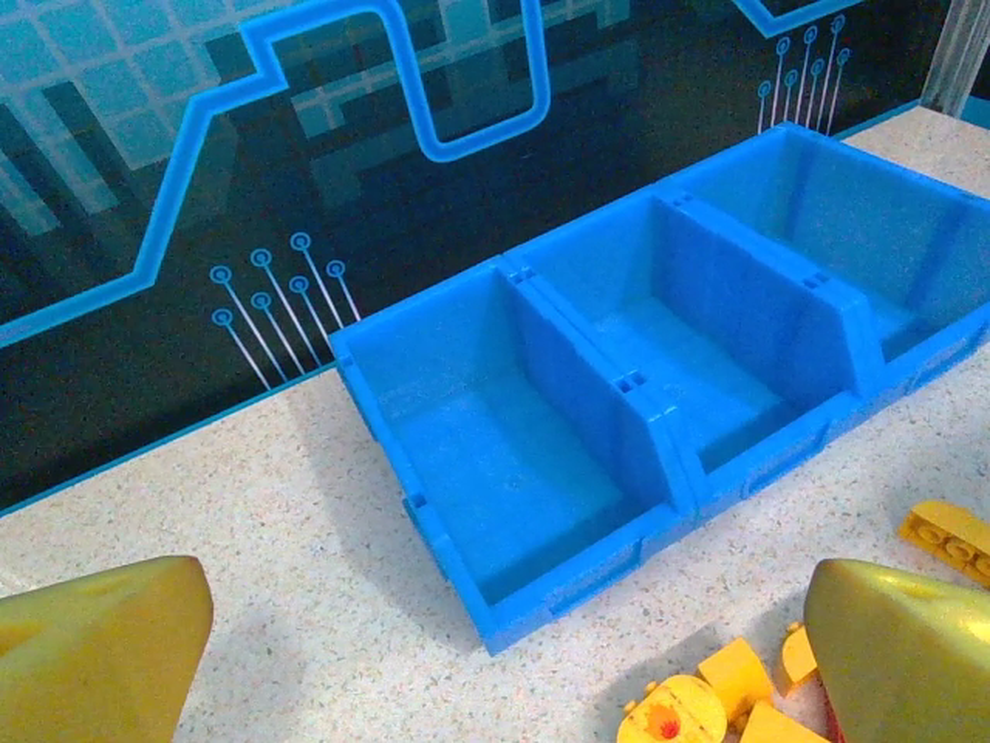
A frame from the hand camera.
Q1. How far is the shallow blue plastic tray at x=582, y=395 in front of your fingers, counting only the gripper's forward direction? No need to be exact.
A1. 12 inches.

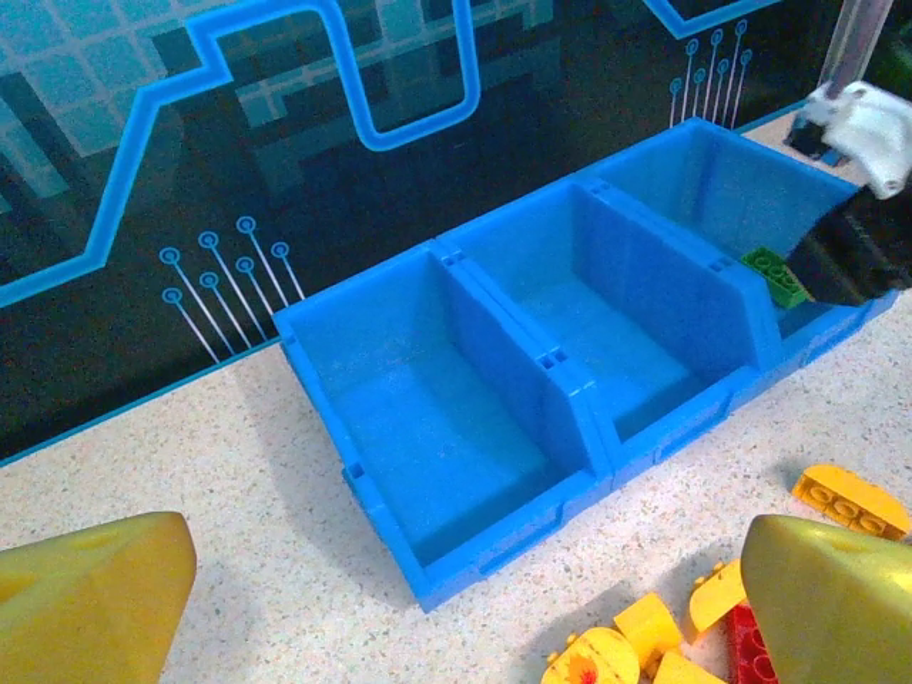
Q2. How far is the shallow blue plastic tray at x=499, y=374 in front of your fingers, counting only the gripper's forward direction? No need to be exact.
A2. 13 inches.

